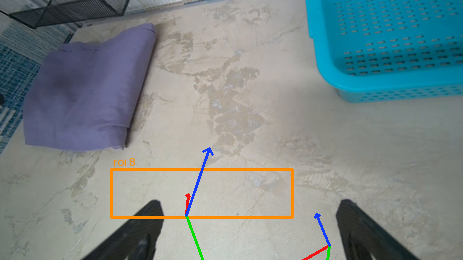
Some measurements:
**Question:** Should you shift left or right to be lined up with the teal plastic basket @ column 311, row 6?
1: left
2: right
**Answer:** 2

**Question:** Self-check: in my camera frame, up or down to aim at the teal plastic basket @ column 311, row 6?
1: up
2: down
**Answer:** 1

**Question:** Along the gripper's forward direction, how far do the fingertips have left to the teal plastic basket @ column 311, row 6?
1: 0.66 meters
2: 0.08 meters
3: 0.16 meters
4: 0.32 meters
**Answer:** 3

